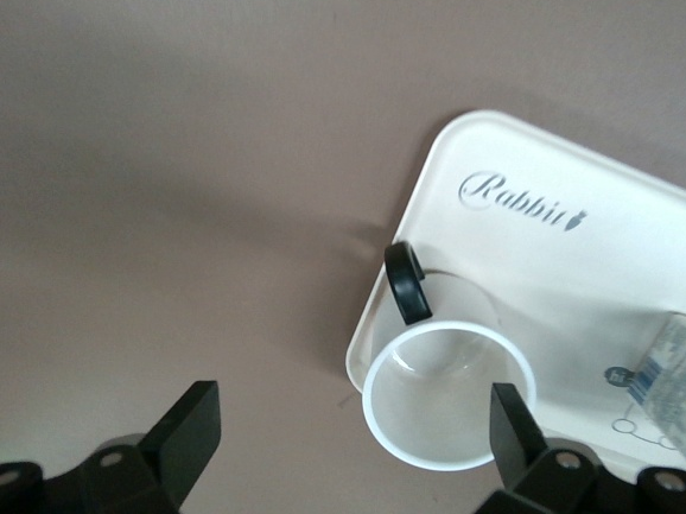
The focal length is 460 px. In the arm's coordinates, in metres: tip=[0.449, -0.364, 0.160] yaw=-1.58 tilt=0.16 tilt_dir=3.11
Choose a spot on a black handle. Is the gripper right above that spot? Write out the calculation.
Black handle: at (405, 271)
Where the gripper would land: (369, 264)
Offset right in the picture ~ 0.023 m
Offset up in the picture ~ 0.018 m
Picture right, in the arm's axes = (cos(yaw), sin(yaw)) = (cos(-1.58), sin(-1.58)) = (-0.009, -1.000)
Picture up, in the arm's axes = (-sin(yaw), cos(yaw)) = (1.000, -0.009)
Move = offset right * picture right + offset up * picture up = 0.023 * (-0.009, -1.000) + 0.018 * (1.000, -0.009) = (0.018, -0.023) m
New position = tip + move = (0.449, -0.364) + (0.018, -0.023) = (0.467, -0.387) m
Length of the move = sqrt(0.018**2 + (-0.023)**2) = 0.029 m
Lined up (within 0.02 m)? 0.029 >= 0.02, so no
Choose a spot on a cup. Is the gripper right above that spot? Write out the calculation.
Cup: at (436, 366)
Where the gripper would land: (369, 264)
Offset right in the picture ~ 0.047 m
Offset up in the picture ~ -0.079 m
Picture right, in the arm's axes = (cos(yaw), sin(yaw)) = (cos(-1.58), sin(-1.58)) = (-0.009, -1.000)
Picture up, in the arm's axes = (-sin(yaw), cos(yaw)) = (1.000, -0.009)
Move = offset right * picture right + offset up * picture up = 0.047 * (-0.009, -1.000) + (-0.079) * (1.000, -0.009) = (-0.079, -0.046) m
New position = tip + move = (0.449, -0.364) + (-0.079, -0.046) = (0.370, -0.410) m
Length of the move = sqrt((-0.079)**2 + (-0.046)**2) = 0.091 m
Lined up (within 0.02 m)? 0.091 >= 0.02, so no
